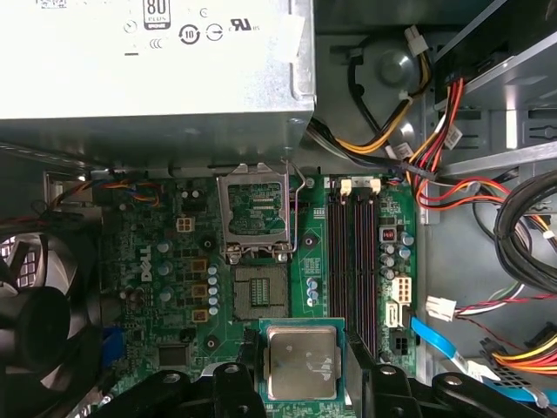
<question>Please tell me the depth of the empty cpu socket at <261, 292> as seen from the camera.</question>
<answer>Around 253 mm.</answer>
<question>The motherboard at <165, 261> closer than 100 mm to the lens? Reply YES or NO.</question>
<answer>NO.</answer>
<question>What is the distance between the camera and the dark fan at <35, 313>?</question>
<answer>Roughly 149 mm.</answer>
<question>Looking at this photo, what's the depth of the power supply at <156, 61>?</question>
<answer>It's 111 mm away.</answer>
<question>Tell me the distance between the camera and the spot at pixel <488, 154>.</question>
<answer>Approximately 262 mm.</answer>
